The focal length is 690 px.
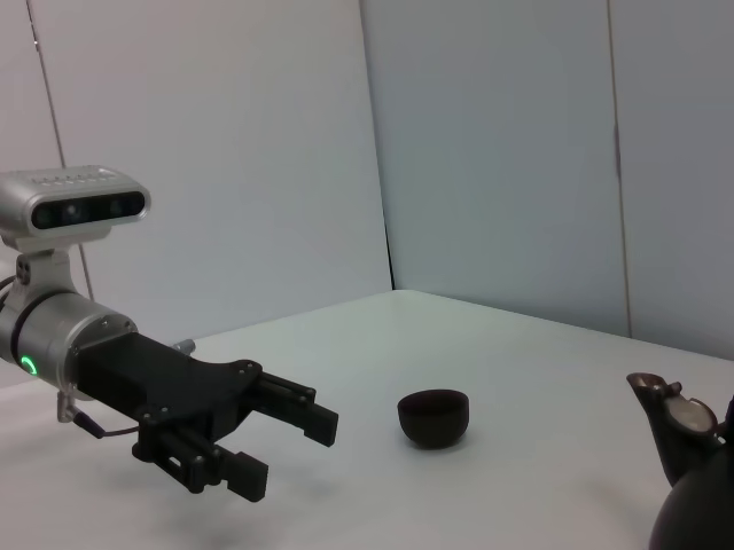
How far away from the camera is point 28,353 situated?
0.416 m

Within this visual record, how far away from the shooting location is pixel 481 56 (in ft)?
2.544

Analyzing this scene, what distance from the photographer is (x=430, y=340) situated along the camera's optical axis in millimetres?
744

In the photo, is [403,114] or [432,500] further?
[403,114]

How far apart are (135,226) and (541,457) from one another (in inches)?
21.90

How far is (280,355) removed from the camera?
757 mm

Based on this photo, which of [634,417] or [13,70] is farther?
[13,70]

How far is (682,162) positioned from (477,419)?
293mm

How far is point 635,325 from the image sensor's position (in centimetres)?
69.3

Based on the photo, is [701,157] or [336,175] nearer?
[701,157]

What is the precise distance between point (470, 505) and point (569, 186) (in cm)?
41.0

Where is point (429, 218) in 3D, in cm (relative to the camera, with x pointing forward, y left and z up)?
(92.0, -7.3, 7.8)

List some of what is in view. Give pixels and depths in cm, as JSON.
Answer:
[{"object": "teacup", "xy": [435, 418], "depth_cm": 46.9}]

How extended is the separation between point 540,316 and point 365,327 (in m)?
0.205

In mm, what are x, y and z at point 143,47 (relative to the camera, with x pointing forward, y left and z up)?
(790, 260, 259)

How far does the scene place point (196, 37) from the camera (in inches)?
32.25

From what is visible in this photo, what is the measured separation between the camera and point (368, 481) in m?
0.452

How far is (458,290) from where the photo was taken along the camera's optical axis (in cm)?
91.0
